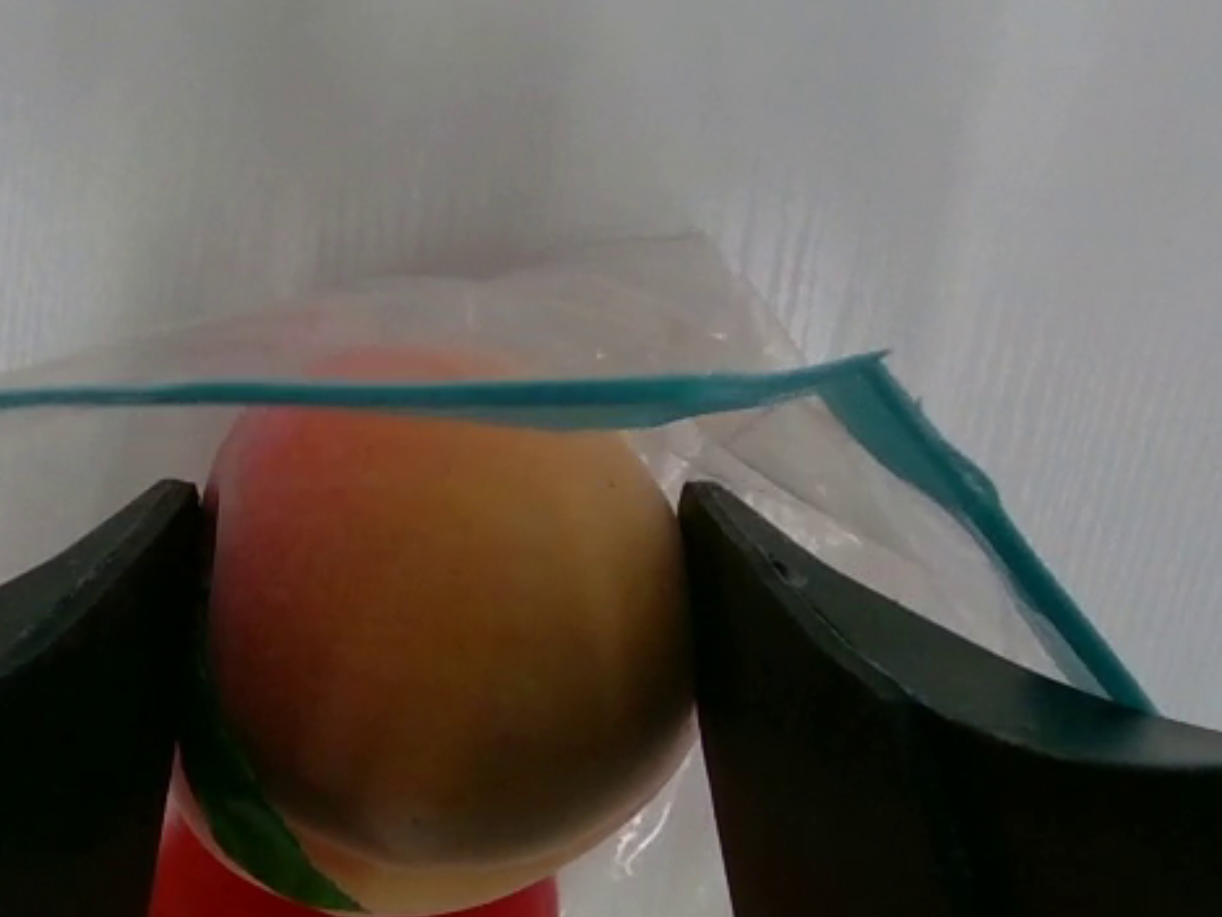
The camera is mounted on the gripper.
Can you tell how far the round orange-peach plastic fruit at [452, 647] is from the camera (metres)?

0.110

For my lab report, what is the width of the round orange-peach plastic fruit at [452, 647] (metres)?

0.057

